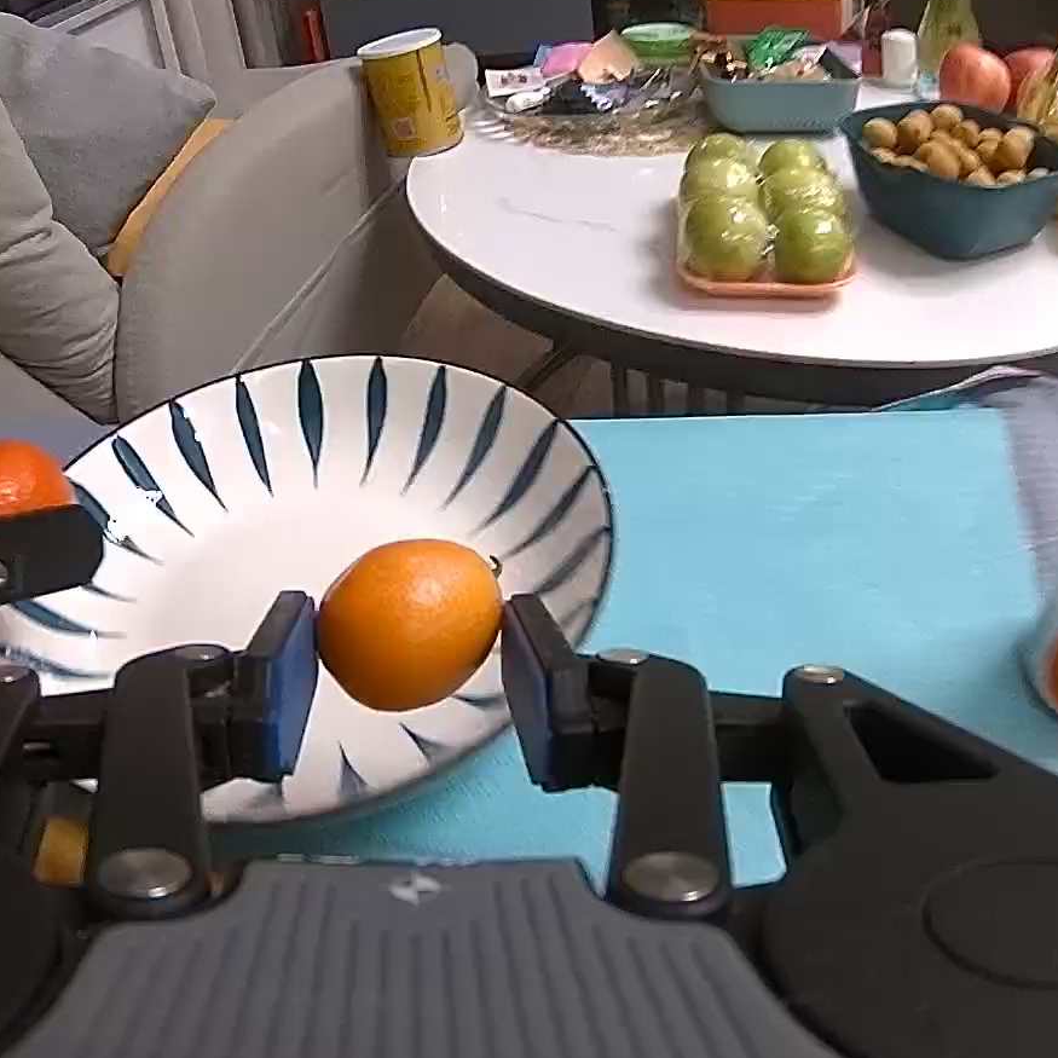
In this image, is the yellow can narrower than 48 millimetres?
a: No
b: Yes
a
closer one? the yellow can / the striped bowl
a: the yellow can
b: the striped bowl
b
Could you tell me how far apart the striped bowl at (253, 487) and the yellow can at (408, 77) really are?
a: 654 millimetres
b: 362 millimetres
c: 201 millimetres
a
